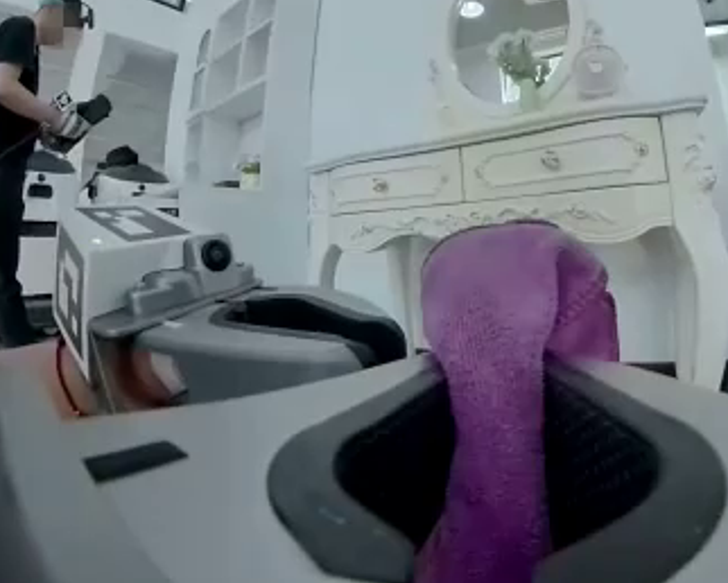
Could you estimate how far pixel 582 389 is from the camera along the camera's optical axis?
0.246ft

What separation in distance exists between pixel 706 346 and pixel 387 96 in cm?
131.8

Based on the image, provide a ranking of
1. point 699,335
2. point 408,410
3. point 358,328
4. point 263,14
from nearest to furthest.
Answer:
1. point 408,410
2. point 358,328
3. point 699,335
4. point 263,14

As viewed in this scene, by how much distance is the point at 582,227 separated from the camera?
0.49 metres

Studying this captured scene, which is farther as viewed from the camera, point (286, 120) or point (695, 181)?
point (286, 120)

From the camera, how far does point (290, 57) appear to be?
4.707ft

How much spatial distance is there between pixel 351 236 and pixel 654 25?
42.21 inches

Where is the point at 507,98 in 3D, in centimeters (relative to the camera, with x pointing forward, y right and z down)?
(90.2, 43.1, -61.2)

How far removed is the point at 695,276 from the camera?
38.4 cm

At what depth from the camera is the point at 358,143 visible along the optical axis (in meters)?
1.37

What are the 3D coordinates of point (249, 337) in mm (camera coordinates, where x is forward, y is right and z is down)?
(140, -43, 18)

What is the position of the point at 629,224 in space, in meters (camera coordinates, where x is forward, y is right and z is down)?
(0.435, 0.423, -0.087)

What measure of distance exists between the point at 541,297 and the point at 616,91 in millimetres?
898

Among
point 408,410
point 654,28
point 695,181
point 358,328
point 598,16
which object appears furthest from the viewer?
point 598,16

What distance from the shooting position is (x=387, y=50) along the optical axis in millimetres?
1196

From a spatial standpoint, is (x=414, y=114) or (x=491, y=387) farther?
(x=414, y=114)

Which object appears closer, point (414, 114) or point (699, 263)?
point (699, 263)

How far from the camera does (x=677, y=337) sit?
697 millimetres

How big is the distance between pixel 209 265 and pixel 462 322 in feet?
0.50

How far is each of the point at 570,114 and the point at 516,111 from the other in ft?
1.63

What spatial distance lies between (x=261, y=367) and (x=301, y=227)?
63.29 inches

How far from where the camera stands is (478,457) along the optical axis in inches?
3.95

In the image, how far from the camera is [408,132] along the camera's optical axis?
1182 millimetres
